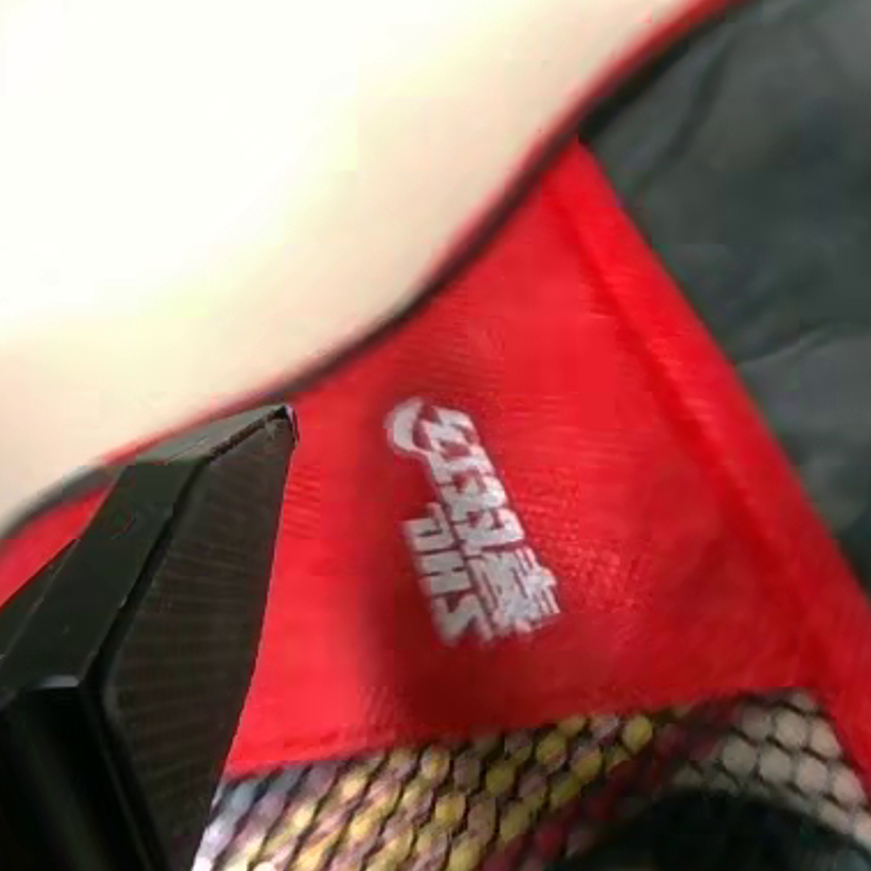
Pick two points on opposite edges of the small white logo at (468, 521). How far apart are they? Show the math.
Actual size ≈ 3.7 cm
Edge pixels: (431, 404), (505, 636)
Size in the image = √((505 − 431)² + (636 − 404)²) = 244 px
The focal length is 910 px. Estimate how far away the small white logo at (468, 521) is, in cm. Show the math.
Distance = focal length × actual size ÷ size in the image = 910 × 3.7 ÷ 244 = 13.8 cm
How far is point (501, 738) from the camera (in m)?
0.12
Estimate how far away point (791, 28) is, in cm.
16.2
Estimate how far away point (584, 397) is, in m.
0.14
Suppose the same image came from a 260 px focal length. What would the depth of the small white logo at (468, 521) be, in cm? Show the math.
Distance = focal length × actual size ÷ size in the image = 260 × 3.7 ÷ 244 = 3.9 cm
